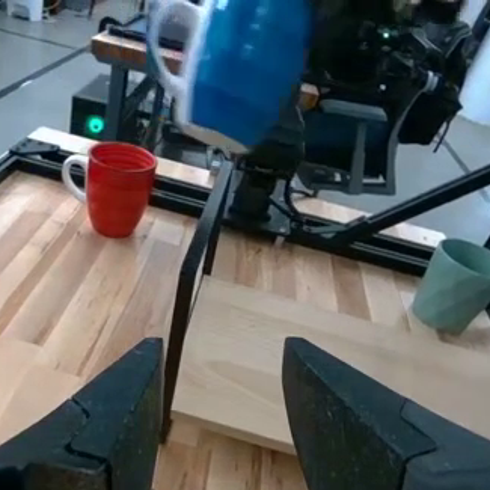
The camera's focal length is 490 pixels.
the blue mug at [234, 85] side-to-side offset from the jaws	Right 2.3 cm
TCP approach offset of the blue mug at [234, 85]	26.5 cm
